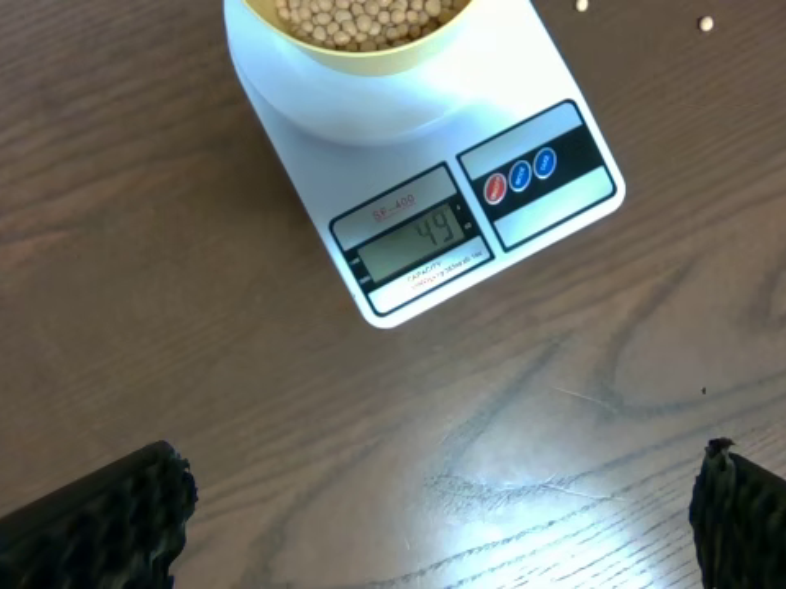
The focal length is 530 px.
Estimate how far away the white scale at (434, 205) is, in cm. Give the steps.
Physical size ≈ 15.0 cm
Edge pixels: (288, 174), (550, 39)
Size in pixels = sqrt((550 - 288)^2 + (174 - 39)^2) = 295 px
Distance from the camera = focal length * physical size / size in pixels = 530 * 15.0 / 295 = 26.9 cm
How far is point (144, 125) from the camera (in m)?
0.291
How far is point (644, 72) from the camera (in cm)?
29.4
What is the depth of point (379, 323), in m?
0.270
